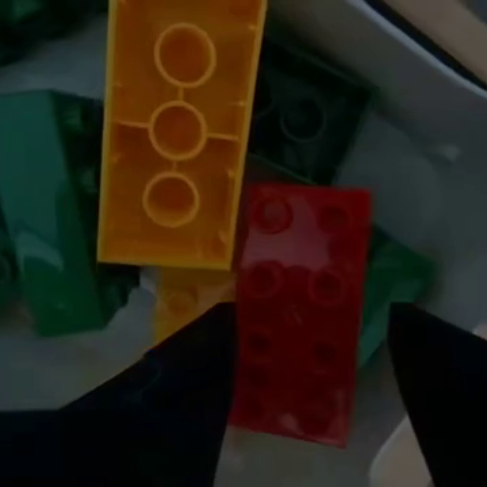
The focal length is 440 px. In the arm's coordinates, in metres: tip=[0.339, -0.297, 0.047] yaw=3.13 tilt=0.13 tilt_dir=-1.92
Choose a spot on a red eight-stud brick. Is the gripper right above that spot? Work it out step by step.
Red eight-stud brick: pixel (298, 245)
Where the gripper would land: (319, 321)
Error right in the picture ≈ -0.005 m
Error up in the picture ≈ 0.018 m
Picture right, in the arm's axes = (cos(yaw), sin(yaw)) = (cos(3.13), sin(3.13)) = (-1.000, 0.012)
Picture up, in the arm's axes = (-sin(yaw), cos(yaw)) = (-0.012, -1.000)
Move = error right × picture right + error up × picture up = -0.005 × (-1.000, 0.012) + 0.018 × (-0.012, -1.000) = (0.005, -0.018) m
Goal = tip + move = (0.339, -0.297) + (0.005, -0.018) = (0.344, -0.315) m
Length of the move = √(0.005² + (-0.018)²) = 0.019 m
Lined up (within 0.02 m)? 0.019 < 0.02, so yes
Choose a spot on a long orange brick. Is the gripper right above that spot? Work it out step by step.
Long orange brick: pixel (176, 123)
Where the gripper would land: (319, 321)
Error right in the picture ≈ -0.034 m
Error up in the picture ≈ 0.047 m
Picture right, in the arm's axes = (cos(yaw), sin(yaw)) = (cos(3.13), sin(3.13)) = (-1.000, 0.012)
Picture up, in the arm's axes = (-sin(yaw), cos(yaw)) = (-0.012, -1.000)
Move = error right × picture right + error up × picture up = -0.034 × (-1.000, 0.012) + 0.047 × (-0.012, -1.000) = (0.033, -0.047) m
Goal = tip + move = (0.339, -0.297) + (0.033, -0.047) = (0.372, -0.344) m
Length of the move = √(0.033² + (-0.047)²) = 0.057 m
Lined up (within 0.02 m)? 0.057 ≥ 0.02, so no
